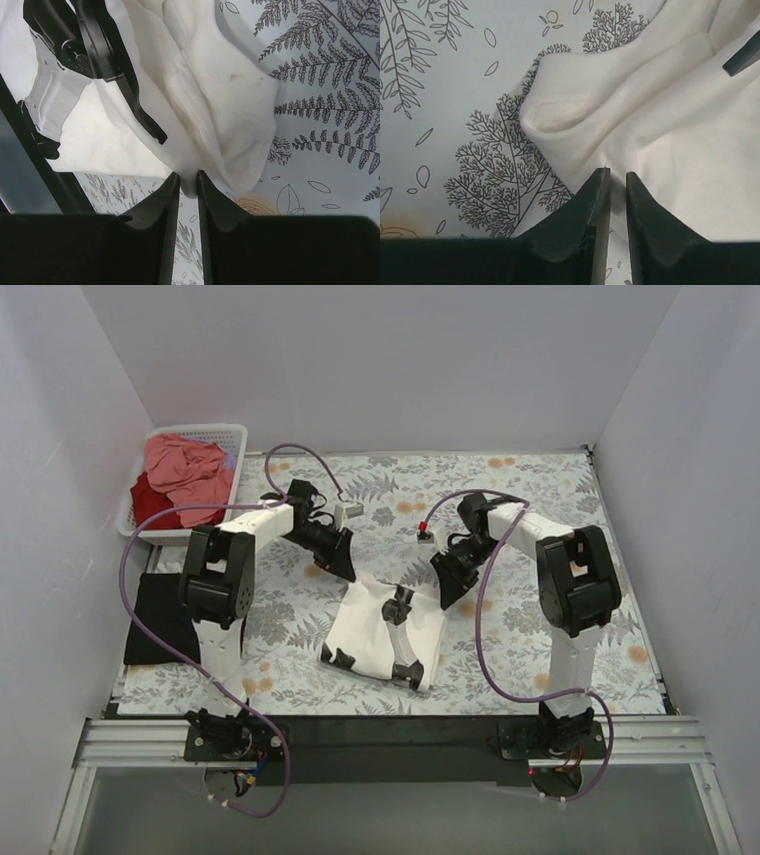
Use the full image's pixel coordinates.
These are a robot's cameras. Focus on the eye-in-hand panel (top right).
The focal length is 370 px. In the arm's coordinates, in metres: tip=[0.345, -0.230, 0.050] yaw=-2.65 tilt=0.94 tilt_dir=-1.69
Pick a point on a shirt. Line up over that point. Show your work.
Shirt: at (701, 121)
Going straight down, the gripper lands at: (611, 176)
Gap right in the picture ≈ 0.049 m
Gap up in the picture ≈ 0.020 m
Picture right, in the arm's axes = (cos(yaw), sin(yaw)) = (cos(-2.65), sin(-2.65)) = (-0.882, -0.472)
Picture up, in the arm's axes = (-sin(yaw), cos(yaw)) = (0.472, -0.882)
Move = gap right × picture right + gap up × picture up = 0.049 × (-0.882, -0.472) + 0.020 × (0.472, -0.882) = (-0.034, -0.041) m
New position = tip + move = (0.345, -0.230) + (-0.034, -0.041) = (0.311, -0.271) m
Distance to move = √((-0.034)² + (-0.041)²) = 0.053 m
Lined up before the move (within 0.02 m)? 0.053 ≥ 0.02, so no
